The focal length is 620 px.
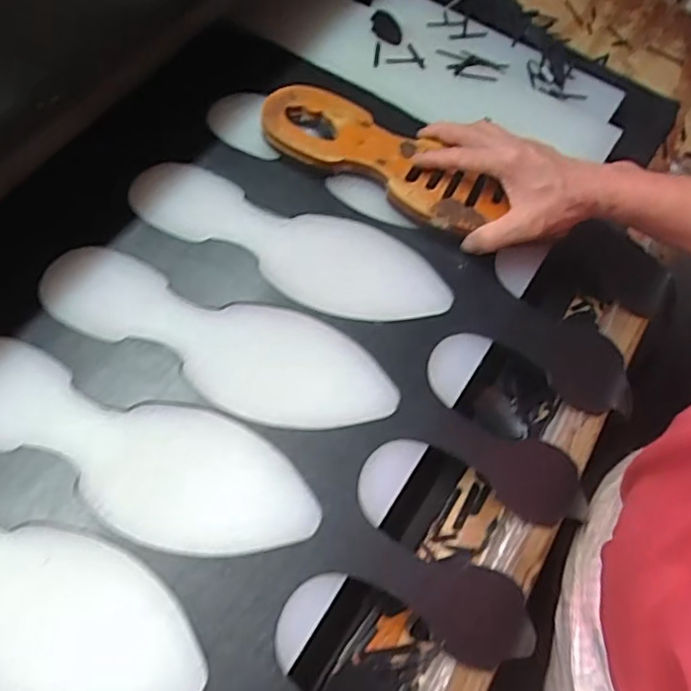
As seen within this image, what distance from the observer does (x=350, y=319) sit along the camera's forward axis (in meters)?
0.499

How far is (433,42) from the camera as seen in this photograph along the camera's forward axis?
68.9 centimetres

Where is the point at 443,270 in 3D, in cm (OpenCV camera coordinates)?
(8.5, -6.5, 53.5)

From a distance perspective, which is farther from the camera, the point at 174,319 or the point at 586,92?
the point at 586,92

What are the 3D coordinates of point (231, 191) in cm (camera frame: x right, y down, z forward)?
(-10.0, -13.5, 54.0)

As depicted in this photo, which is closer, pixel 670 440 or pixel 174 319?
pixel 670 440

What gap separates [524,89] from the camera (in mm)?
677

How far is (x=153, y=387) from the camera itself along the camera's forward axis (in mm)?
453

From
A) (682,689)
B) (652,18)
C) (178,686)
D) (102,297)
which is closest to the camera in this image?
(682,689)

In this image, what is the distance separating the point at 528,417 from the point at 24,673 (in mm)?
400

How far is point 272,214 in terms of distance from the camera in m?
0.532

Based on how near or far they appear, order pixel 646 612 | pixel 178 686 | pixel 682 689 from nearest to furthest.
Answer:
pixel 682 689, pixel 646 612, pixel 178 686

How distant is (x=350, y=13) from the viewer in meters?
0.710

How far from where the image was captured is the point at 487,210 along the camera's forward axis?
0.545 metres

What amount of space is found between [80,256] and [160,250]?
0.064 meters

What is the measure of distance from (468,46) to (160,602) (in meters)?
0.630

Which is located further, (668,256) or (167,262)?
(668,256)

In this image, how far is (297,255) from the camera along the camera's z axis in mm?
524

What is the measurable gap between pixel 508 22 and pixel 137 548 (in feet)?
2.293

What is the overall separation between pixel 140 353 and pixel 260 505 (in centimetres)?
14.8

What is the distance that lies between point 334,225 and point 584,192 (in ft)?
0.687

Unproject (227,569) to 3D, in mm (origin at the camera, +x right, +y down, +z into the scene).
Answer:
(-77, 145, 399)

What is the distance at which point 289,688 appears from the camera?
0.374 metres
